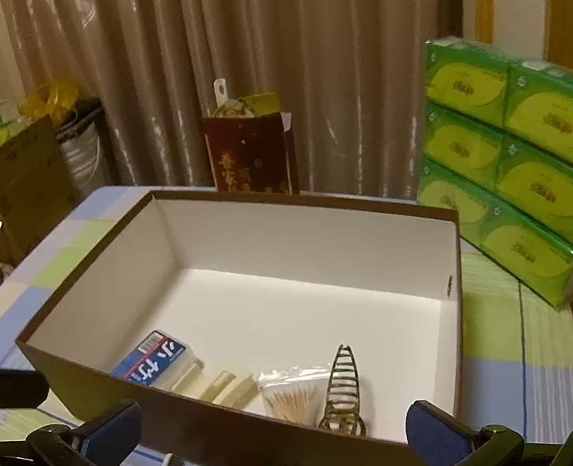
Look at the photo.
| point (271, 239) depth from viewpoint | 17.4 inches. |
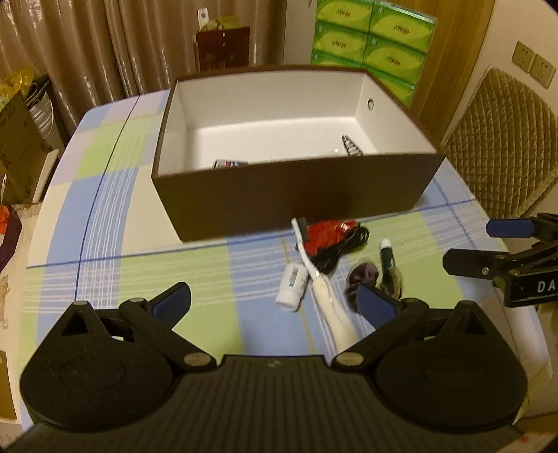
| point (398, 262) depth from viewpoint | 11.9 inches. |
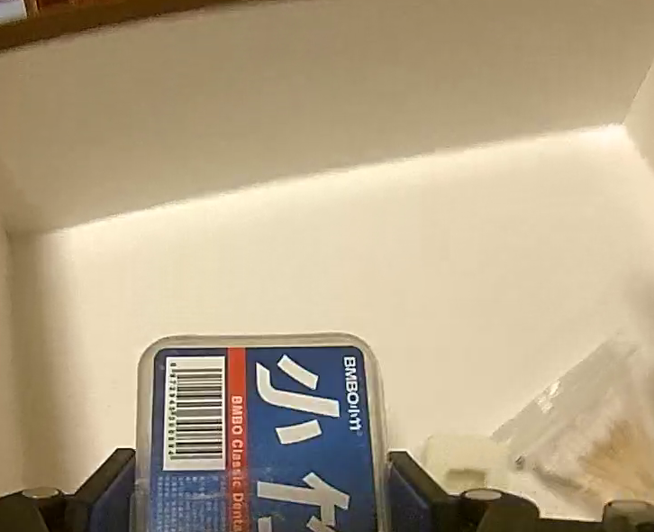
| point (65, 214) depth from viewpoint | 10.9 inches. |
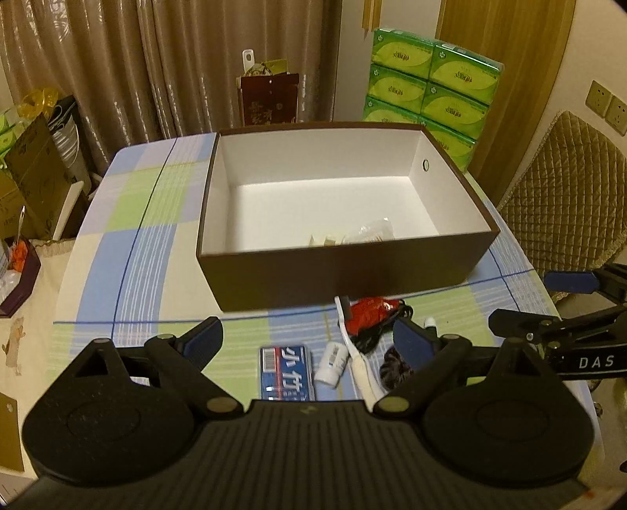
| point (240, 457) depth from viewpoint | 1.9 inches. |
